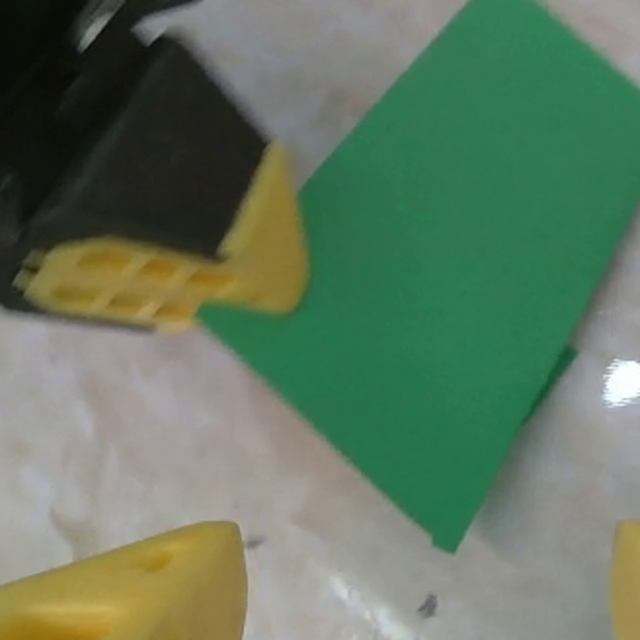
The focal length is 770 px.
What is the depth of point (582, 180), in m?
0.27
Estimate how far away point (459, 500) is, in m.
0.22
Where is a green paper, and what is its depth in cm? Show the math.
Position in the image: (469, 215)
Opposite edges: (343, 144), (566, 342)
Span in the image = √((566 − 343)² + (342 − 144)²) = 298 px
True span ≈ 9.6 cm
Distance from the camera = focal length × true span / span in the image = 770 × 9.6 / 298 = 24.8 cm
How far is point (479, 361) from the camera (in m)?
0.23
